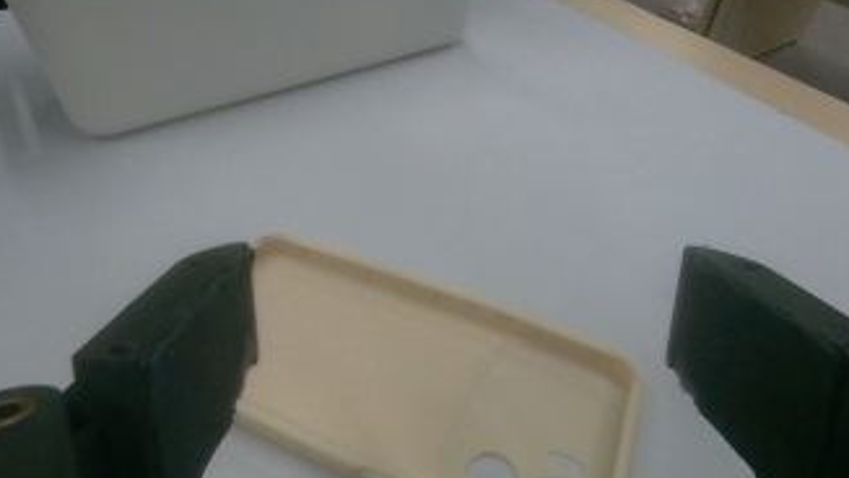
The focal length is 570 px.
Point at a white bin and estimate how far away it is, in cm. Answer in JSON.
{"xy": [180, 19], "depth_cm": 29.0}
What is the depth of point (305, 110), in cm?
34.1
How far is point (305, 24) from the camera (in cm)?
32.8
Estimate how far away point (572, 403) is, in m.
0.207
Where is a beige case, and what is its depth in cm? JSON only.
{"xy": [447, 401], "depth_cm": 20.7}
